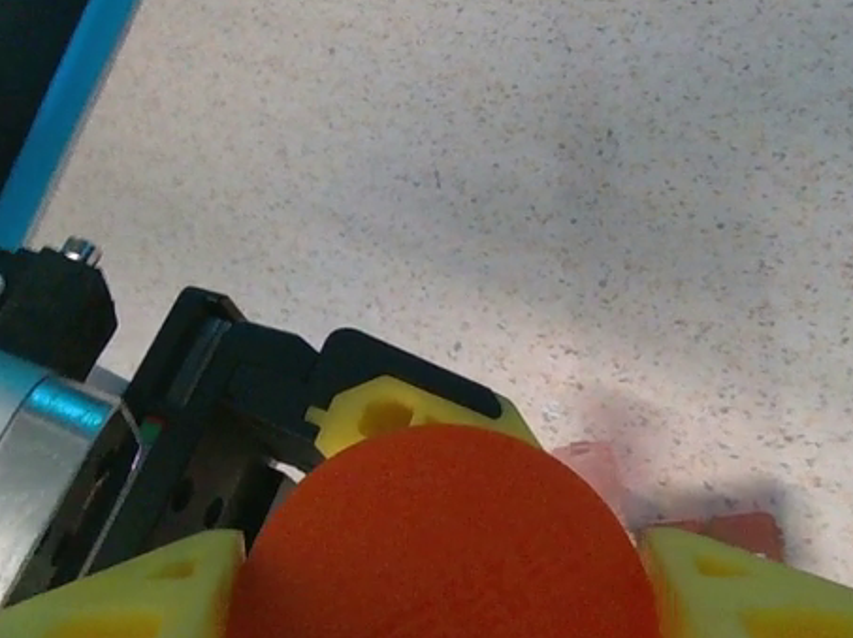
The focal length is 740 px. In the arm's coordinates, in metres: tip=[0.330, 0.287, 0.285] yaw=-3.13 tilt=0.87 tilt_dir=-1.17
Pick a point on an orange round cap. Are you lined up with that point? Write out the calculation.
Orange round cap: pixel (443, 591)
Going straight down, the gripper lands at: (446, 572)
Error right in the image ≈ 0.007 m
Error up in the image ≈ -0.001 m
Image right, in the arm's axes = (cos(yaw), sin(yaw)) = (cos(-3.13), sin(-3.13)) = (-1.000, -0.012)
Image up, in the arm's axes = (-sin(yaw), cos(yaw)) = (0.012, -1.000)
Move = error right × image right + error up × image up = 0.007 × (-1.000, -0.012) + (-0.001) × (0.012, -1.000) = (-0.007, 0.001) m
Goal = tip + move = (0.330, 0.287) + (-0.007, 0.001) = (0.323, 0.288) m
Distance to move = √((-0.007)² + 0.001²) = 0.007 m
Lined up (within 0.02 m)? 0.007 < 0.02, so yes
